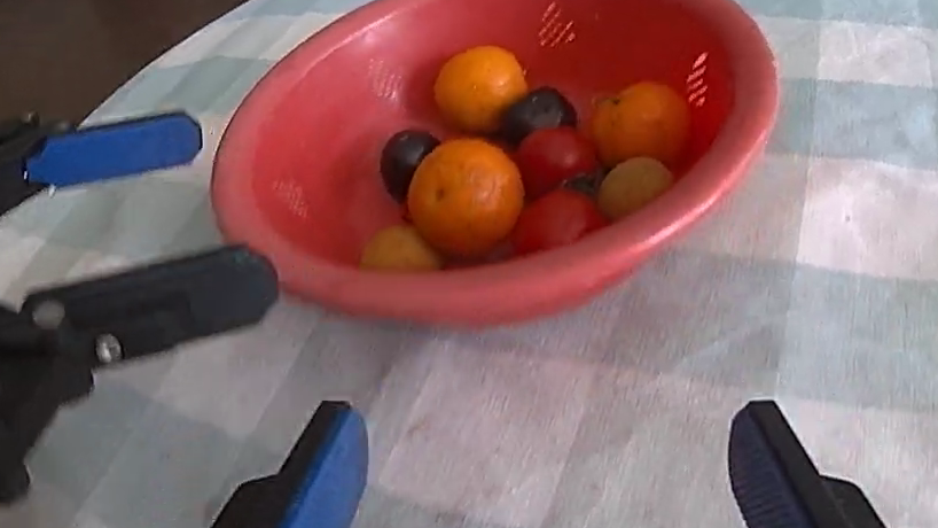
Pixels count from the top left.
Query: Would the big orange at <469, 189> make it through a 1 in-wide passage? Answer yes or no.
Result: No.
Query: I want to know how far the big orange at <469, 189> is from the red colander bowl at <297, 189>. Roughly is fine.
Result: Roughly 3 in.
